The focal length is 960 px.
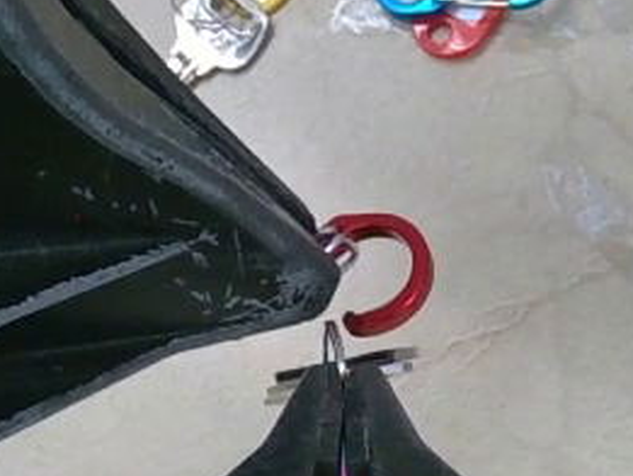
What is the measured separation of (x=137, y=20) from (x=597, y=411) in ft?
0.557

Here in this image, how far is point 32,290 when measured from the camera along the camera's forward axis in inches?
4.58

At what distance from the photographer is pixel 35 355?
0.132 meters

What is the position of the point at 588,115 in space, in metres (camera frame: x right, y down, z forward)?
(0.073, -0.033, 0.255)

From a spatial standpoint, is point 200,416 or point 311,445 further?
point 200,416

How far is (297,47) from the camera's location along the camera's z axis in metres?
0.273

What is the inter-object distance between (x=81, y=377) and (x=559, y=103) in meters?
0.167

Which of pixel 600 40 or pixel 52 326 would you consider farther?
pixel 600 40

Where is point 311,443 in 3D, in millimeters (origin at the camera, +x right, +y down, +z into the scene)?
(-1, 23, 106)

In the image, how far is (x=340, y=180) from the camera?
264mm

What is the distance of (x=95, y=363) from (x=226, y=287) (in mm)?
22

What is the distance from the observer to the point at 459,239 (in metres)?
0.255

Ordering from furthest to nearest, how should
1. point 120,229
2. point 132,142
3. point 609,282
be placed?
point 609,282
point 120,229
point 132,142

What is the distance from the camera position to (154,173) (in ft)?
0.394

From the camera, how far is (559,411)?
24.3 centimetres

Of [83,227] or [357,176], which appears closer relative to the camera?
[83,227]

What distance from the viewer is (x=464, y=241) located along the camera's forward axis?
255mm

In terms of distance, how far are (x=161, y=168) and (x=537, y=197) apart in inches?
6.38

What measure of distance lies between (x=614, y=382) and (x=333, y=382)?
13.2cm

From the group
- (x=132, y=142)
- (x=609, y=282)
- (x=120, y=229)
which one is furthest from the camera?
(x=609, y=282)

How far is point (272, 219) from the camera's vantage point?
0.447 ft

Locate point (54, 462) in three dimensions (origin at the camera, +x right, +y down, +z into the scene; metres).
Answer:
(-0.073, 0.063, 0.265)

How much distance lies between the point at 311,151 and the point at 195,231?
0.139 metres
